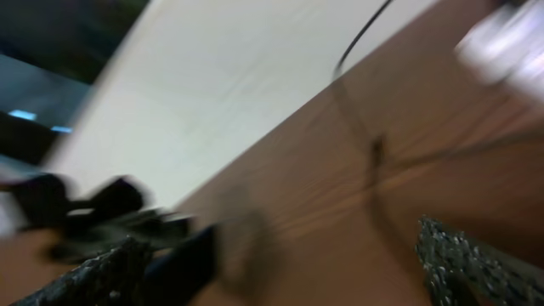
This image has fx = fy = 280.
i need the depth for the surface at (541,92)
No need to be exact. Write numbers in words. twenty-two centimetres
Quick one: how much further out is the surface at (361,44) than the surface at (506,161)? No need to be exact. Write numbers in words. thirty centimetres
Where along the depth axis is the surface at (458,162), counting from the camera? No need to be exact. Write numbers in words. twenty-five centimetres
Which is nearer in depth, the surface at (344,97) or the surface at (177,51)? the surface at (344,97)
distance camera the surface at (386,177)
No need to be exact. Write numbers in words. thirty-one centimetres
